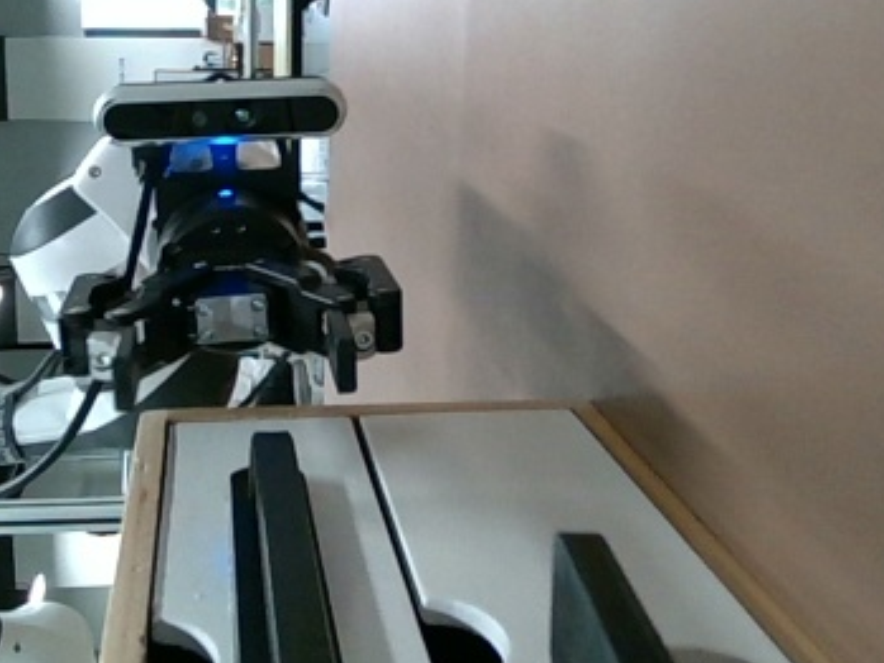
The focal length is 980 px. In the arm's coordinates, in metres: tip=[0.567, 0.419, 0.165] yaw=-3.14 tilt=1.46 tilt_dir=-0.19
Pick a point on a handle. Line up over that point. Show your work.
Handle: pixel (287, 621)
Where the gripper would land: right of the picture
Gap right in the picture ≈ -0.066 m
Gap up in the picture ≈ -0.036 m
Picture right, in the arm's axes = (cos(yaw), sin(yaw)) = (cos(-3.14), sin(-3.14)) = (-1.000, -0.002)
Picture up, in the arm's axes = (-sin(yaw), cos(yaw)) = (0.002, -1.000)
Move = gap right * picture right + gap up * picture up = -0.066 * (-1.000, -0.002) + (-0.036) * (0.002, -1.000) = (0.066, 0.036) m
Goal = tip + move = (0.567, 0.419) + (0.066, 0.036) = (0.633, 0.455) m
Distance to move = sqrt(0.066^2 + 0.036^2) = 0.075 m
Lined up before the move (within 0.02 m)? 0.075 >= 0.02, so no
